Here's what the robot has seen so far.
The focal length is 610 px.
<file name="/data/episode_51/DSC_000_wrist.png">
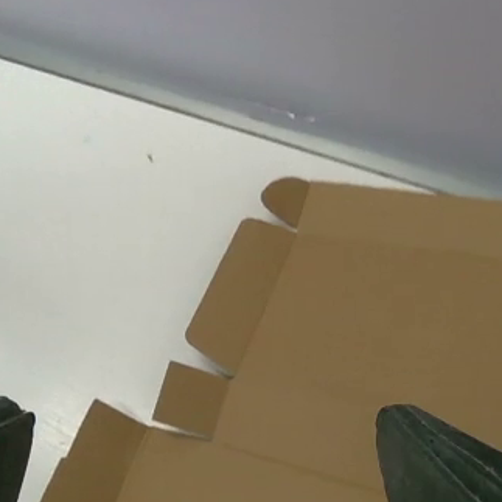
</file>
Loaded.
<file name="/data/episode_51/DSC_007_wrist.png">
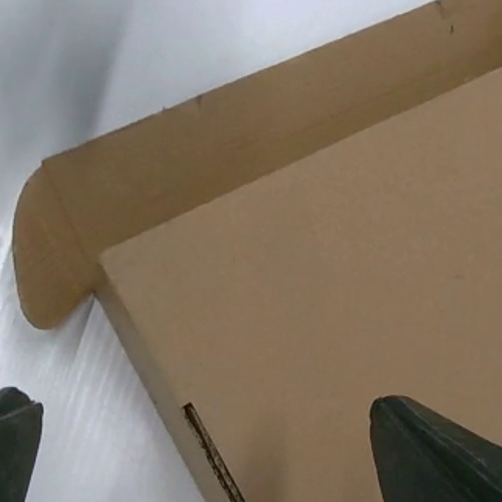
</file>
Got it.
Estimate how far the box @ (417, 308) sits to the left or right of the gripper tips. right 80 mm
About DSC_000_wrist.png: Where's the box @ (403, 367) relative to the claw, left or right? right
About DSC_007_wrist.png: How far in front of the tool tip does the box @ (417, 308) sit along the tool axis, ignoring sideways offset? about 75 mm
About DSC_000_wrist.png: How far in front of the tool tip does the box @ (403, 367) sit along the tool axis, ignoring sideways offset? about 244 mm
